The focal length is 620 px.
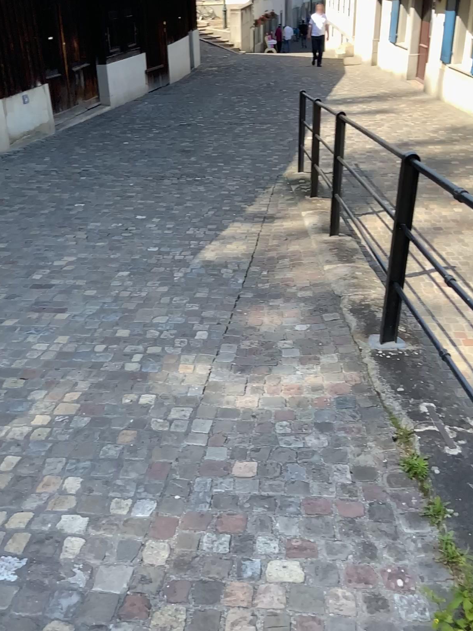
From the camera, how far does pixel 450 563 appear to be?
1.92 m

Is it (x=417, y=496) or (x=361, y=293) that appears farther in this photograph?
(x=361, y=293)

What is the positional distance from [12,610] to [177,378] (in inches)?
56.4

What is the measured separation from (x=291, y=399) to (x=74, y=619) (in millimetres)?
1393

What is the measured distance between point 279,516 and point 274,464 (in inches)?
11.8

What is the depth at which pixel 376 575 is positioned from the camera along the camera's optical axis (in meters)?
1.90

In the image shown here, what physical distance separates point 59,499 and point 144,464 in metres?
0.35

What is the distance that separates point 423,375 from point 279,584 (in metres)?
1.42

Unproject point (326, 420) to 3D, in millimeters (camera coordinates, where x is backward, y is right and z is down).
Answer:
(-2698, 388, 449)

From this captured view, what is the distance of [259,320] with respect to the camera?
12.2 feet

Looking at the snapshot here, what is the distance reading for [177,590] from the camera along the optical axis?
73.2 inches

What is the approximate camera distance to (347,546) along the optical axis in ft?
6.62

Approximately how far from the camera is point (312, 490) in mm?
2272

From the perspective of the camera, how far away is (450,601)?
5.84ft

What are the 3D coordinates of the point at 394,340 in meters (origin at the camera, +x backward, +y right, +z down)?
(-3.28, 0.82, 0.13)

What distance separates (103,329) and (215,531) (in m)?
1.82

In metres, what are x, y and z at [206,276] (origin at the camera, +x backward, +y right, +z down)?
(-4.44, -0.21, -0.28)

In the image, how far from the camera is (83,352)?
3.35 m

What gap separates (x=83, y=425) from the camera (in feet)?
8.81
